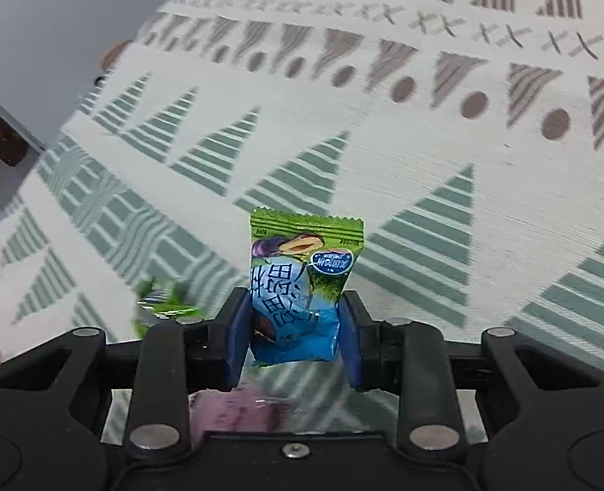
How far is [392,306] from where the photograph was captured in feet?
0.68

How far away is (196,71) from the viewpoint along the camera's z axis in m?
0.39

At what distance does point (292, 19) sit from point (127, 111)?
0.18 metres

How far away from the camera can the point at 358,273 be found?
22.4 cm

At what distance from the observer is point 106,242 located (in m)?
0.34

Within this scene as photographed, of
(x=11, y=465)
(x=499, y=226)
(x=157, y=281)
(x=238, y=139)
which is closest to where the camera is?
(x=11, y=465)

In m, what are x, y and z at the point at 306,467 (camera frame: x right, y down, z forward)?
(0.001, 0.028, 0.056)

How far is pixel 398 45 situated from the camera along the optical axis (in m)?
0.28

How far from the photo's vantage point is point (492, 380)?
0.272ft

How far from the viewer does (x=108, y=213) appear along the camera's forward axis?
35.1 cm

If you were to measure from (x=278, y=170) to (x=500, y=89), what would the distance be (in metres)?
0.14

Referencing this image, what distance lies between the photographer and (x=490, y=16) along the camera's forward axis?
258 millimetres

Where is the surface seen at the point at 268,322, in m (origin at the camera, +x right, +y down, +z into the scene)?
(-0.010, 0.023, 0.139)

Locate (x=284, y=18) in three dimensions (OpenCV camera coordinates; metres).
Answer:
(-0.014, -0.185, 0.360)

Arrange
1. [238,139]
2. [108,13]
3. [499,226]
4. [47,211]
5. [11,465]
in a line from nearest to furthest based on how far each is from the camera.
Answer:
[11,465] < [499,226] < [238,139] < [47,211] < [108,13]

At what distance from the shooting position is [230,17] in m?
0.41

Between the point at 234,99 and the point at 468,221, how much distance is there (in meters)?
0.21

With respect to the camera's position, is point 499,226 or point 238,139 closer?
point 499,226

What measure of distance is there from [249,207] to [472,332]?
0.15 metres

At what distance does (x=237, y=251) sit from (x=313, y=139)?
8.1cm

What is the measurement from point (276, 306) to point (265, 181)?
155 millimetres

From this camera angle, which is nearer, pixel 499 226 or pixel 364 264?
pixel 499 226

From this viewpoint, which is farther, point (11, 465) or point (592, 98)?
point (592, 98)
